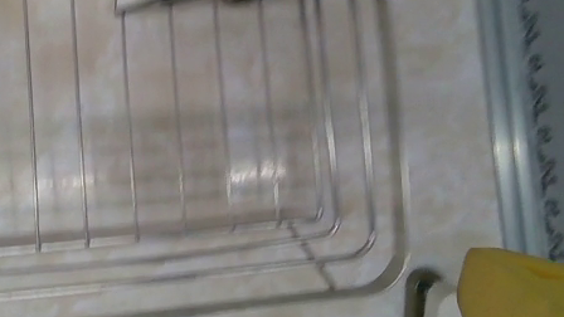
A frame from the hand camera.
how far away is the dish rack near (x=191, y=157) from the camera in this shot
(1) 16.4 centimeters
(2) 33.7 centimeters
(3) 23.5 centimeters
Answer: (2) 33.7 centimeters
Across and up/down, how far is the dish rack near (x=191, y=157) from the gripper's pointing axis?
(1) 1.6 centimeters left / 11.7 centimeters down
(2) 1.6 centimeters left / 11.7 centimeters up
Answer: (1) 1.6 centimeters left / 11.7 centimeters down
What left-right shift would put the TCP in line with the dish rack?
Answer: 1.6 centimeters left
